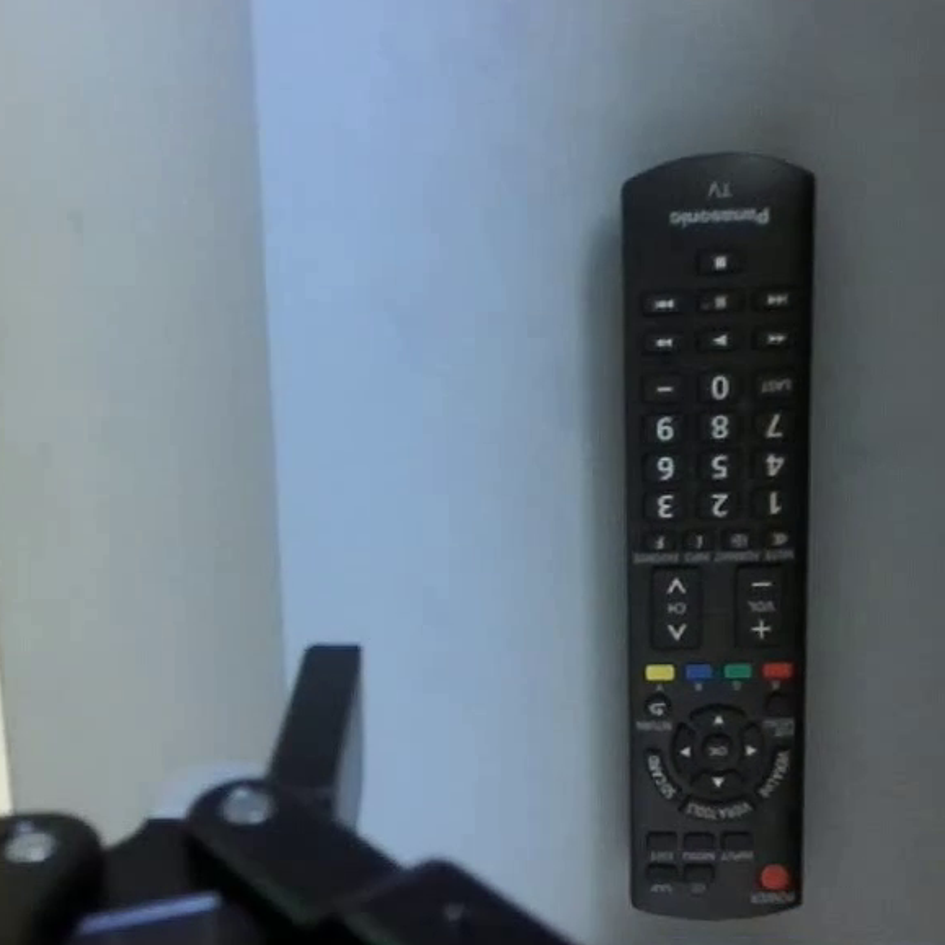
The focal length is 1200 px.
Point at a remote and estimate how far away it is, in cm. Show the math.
Location: (720, 206)
Edge pixels: (718, 155), (718, 918)
Size in pixels = 918 − 155 = 763 px
Real size ≈ 21.7 cm
Depth = focal length × real size / size in pixels = 1200 × 21.7 / 763 = 34.1 cm
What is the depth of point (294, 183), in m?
0.33
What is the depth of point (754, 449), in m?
0.33
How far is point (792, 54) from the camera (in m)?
0.32
